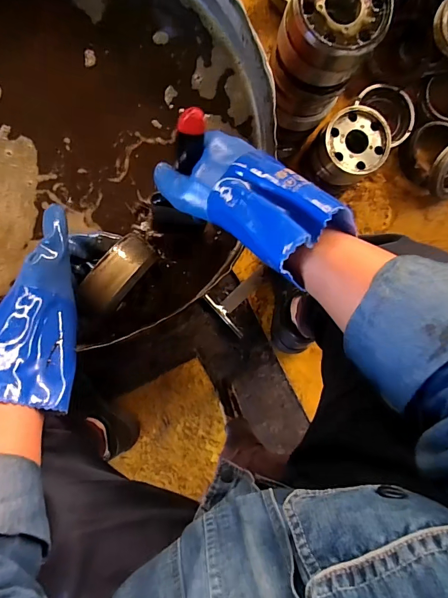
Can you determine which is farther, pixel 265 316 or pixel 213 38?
pixel 265 316

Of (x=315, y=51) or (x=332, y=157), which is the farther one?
(x=332, y=157)

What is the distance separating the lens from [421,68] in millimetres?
740

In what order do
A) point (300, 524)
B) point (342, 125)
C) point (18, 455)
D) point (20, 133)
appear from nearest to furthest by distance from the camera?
point (300, 524) < point (18, 455) < point (20, 133) < point (342, 125)

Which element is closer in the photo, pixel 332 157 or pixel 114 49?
pixel 114 49

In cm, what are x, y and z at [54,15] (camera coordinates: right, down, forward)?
(-20.9, -34.9, 45.7)

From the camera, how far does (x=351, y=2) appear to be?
1.494 feet

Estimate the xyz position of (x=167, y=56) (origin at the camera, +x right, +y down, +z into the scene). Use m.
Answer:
(-0.073, -0.312, 0.480)

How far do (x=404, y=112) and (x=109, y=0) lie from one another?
1.866 ft

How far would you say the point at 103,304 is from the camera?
39.9cm

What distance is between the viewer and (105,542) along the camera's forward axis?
1.191 ft

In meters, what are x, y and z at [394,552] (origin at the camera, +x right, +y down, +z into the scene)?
(0.087, 0.129, 0.189)

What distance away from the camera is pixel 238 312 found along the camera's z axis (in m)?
0.765

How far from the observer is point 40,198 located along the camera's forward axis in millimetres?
468

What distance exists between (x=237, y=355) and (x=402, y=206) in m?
0.462

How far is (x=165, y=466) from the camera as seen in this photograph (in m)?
0.765

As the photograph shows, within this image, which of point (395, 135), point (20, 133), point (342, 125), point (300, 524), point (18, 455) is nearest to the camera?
point (300, 524)

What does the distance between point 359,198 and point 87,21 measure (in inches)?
22.64

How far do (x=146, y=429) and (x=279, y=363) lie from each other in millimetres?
306

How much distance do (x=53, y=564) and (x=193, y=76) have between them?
1.840ft

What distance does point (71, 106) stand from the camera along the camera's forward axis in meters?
0.467

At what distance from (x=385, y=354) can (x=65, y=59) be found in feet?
1.633

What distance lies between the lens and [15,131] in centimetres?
46.0
